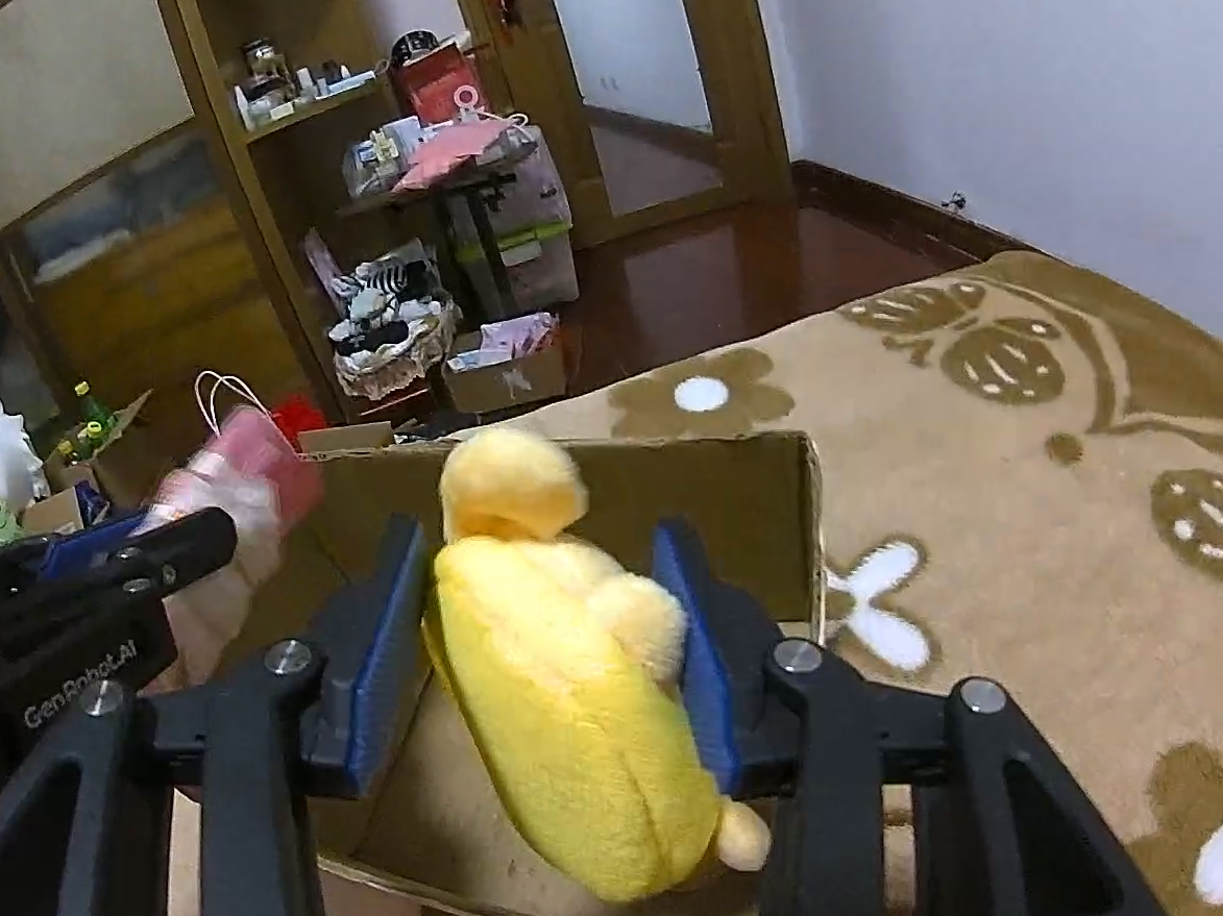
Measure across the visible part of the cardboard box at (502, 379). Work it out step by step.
Real span ≈ 23.6 cm
Edges: (448, 392), (564, 365)
Apparent span = √((564 - 448)² + (392 - 365)²) = 119 px
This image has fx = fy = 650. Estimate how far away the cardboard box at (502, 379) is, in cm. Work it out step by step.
Distance = focal length · real span / apparent span = 650 · 23.6 / 119 = 128.9 cm
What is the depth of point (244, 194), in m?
1.173
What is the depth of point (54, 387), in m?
1.271
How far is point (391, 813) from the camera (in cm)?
21.6
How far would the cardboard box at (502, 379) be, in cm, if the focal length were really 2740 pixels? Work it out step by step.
Distance = focal length · real span / apparent span = 2740 · 23.6 / 119 = 543.4 cm
